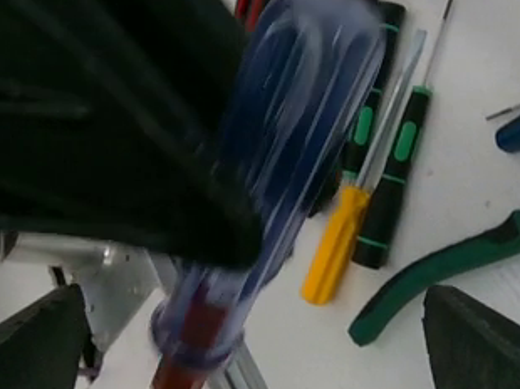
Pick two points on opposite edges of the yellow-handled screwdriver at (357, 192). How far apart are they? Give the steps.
Physical span ≈ 15.8 cm
Opposite edges: (314, 302), (423, 30)
Apparent span = √((423 − 314)² + (302 − 30)²) = 293 px
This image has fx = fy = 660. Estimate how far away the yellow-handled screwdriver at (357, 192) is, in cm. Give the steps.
Distance from the camera = focal length × physical span / apparent span = 660 × 15.8 / 293 = 35.6 cm
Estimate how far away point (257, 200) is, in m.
0.123
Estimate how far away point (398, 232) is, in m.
0.344
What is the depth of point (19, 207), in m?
0.130
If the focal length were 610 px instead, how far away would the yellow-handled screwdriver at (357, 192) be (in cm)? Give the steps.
Distance from the camera = focal length × physical span / apparent span = 610 × 15.8 / 293 = 32.9 cm
